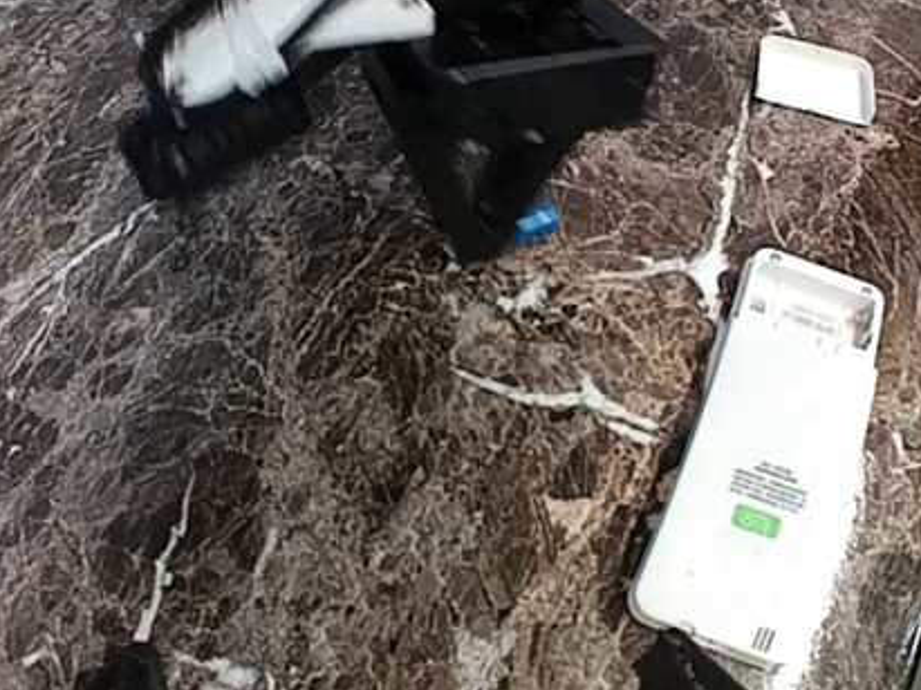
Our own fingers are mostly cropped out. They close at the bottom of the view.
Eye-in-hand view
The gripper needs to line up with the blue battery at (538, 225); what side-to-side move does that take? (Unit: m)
right: 0.049
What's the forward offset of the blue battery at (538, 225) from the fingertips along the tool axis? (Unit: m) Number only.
0.187
